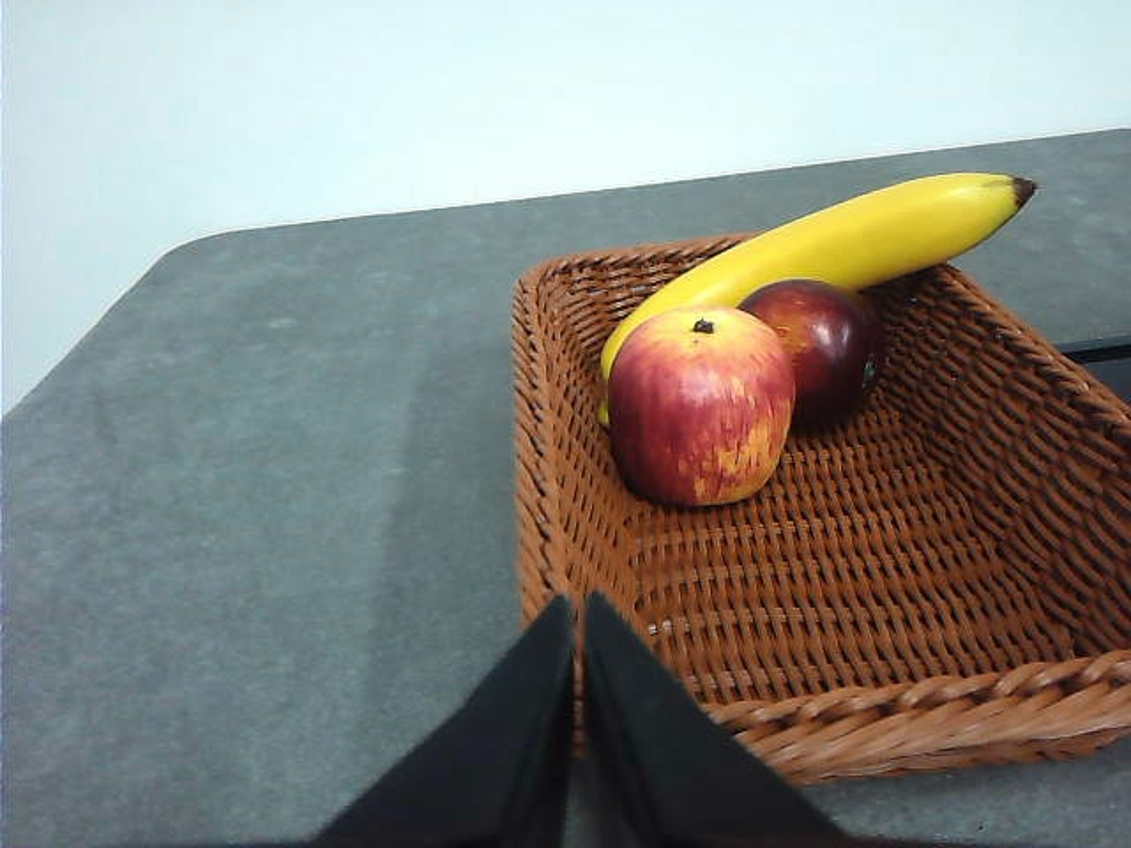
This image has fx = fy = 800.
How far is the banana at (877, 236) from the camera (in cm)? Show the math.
Real span ≈ 18.1 cm
Edge pixels: (616, 327), (1032, 183)
Span in the image = √((1032 - 616)² + (327 - 183)²) = 440 px
Distance = focal length × real span / span in the image = 800 × 18.1 / 440 = 32.9 cm
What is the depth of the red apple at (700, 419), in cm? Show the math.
Real span ≈ 7.3 cm
Edge pixels: (700, 308), (700, 504)
Span in the image = 504 - 308 = 196 px
Distance = focal length × real span / span in the image = 800 × 7.3 / 196 = 29.8 cm
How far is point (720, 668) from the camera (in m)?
0.249
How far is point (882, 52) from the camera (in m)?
0.666
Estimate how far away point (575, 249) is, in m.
0.587
